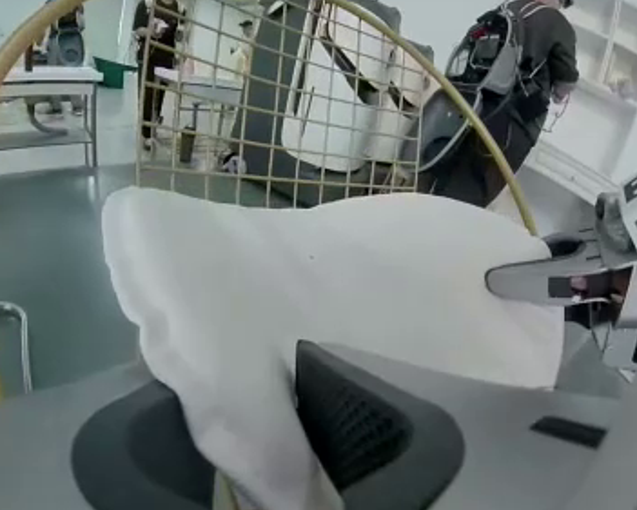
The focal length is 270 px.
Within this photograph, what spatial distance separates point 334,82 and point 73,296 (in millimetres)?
1263

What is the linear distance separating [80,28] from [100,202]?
112.24 inches

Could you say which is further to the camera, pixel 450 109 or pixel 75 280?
pixel 450 109

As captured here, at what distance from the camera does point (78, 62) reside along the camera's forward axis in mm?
1828

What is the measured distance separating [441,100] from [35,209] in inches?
73.76

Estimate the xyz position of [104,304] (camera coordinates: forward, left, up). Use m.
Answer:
(0.583, 0.542, -0.148)

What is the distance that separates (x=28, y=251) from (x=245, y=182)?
1086 millimetres

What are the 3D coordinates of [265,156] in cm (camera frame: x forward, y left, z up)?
(133.6, 26.4, 50.6)

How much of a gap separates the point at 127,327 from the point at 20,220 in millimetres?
720

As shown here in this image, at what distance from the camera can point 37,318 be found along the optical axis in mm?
464

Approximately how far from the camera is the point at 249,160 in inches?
54.31

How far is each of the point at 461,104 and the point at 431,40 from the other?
2018 millimetres

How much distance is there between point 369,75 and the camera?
1.084 meters

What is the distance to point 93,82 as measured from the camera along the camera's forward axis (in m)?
0.850

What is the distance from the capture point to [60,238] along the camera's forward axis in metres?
0.691

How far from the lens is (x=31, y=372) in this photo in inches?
14.56

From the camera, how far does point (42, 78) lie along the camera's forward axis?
66.2 cm

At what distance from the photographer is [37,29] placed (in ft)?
0.237

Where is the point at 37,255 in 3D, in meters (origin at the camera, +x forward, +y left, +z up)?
(0.597, 0.871, -0.038)
